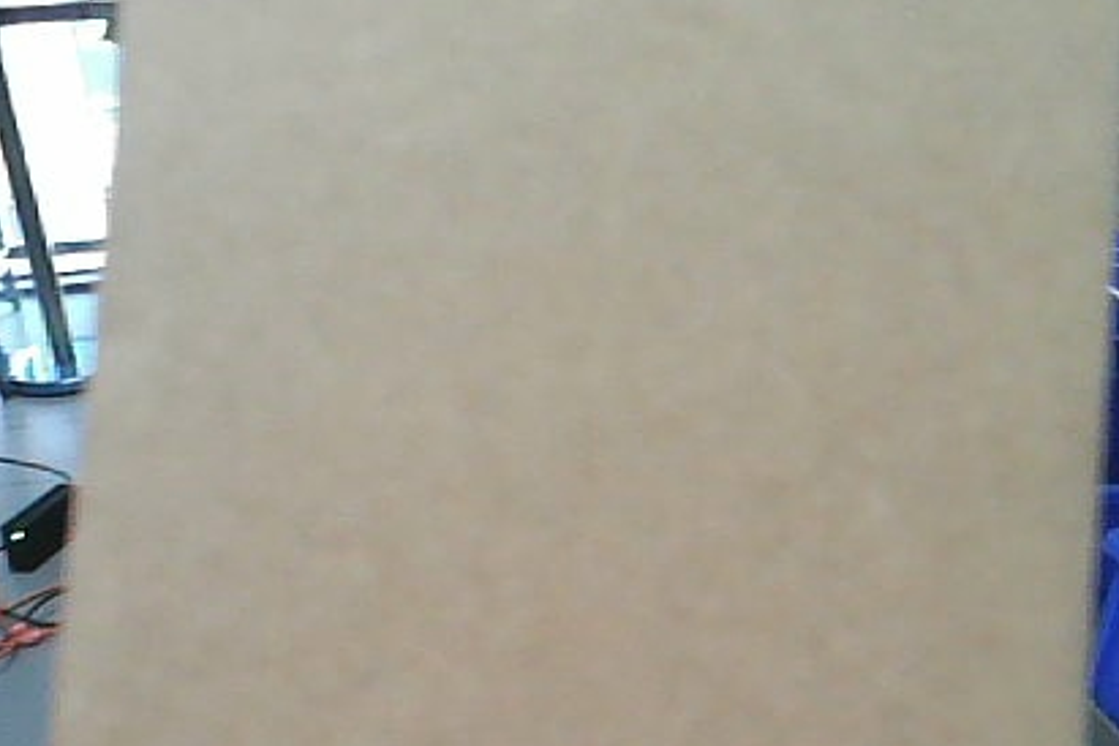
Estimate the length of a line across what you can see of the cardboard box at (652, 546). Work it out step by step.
Real size ~ 5.2 cm
Edges: (84, 510), (1089, 574)
Size in pixels = sqrt((1089 - 84)**2 + (574 - 510)**2) = 1007 px
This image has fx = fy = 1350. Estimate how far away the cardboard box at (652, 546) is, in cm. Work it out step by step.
Depth = focal length * real size / size in pixels = 1350 * 5.2 / 1007 = 7.0 cm
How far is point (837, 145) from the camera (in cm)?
6.4
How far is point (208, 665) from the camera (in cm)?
7.0
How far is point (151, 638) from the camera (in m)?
0.07
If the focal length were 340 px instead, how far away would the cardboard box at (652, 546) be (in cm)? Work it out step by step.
Depth = focal length * real size / size in pixels = 340 * 5.2 / 1007 = 1.8 cm
